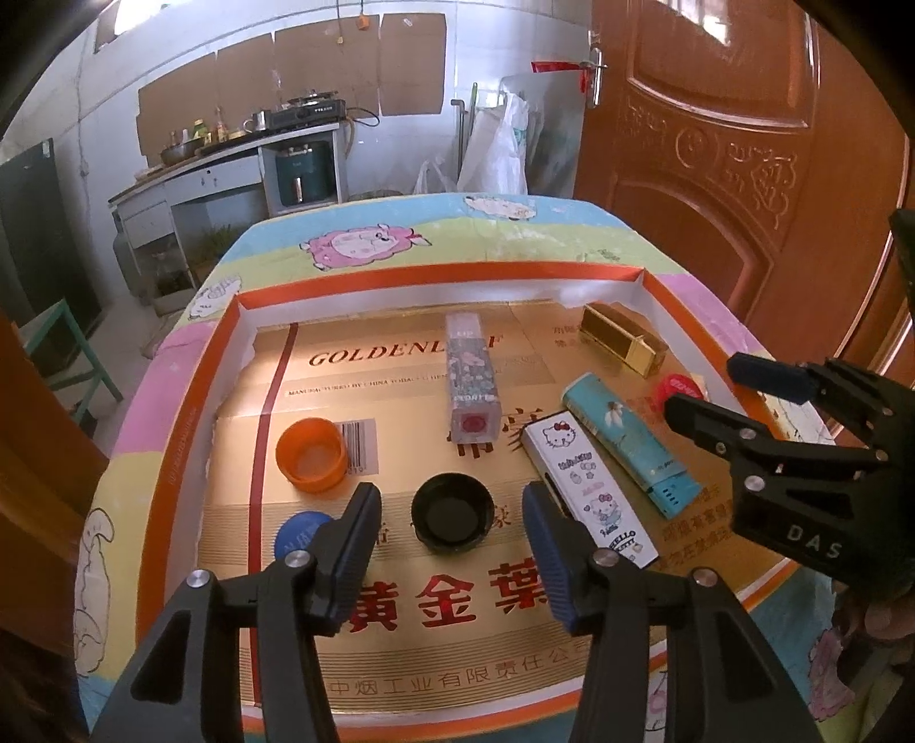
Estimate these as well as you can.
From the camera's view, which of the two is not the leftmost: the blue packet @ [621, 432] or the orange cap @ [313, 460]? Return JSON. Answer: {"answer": "the blue packet"}
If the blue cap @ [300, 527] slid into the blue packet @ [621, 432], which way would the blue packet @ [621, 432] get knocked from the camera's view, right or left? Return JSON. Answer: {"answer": "right"}
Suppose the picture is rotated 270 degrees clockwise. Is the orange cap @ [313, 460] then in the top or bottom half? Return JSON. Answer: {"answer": "bottom"}
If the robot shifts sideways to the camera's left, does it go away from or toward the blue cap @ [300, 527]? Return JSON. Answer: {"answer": "toward"}
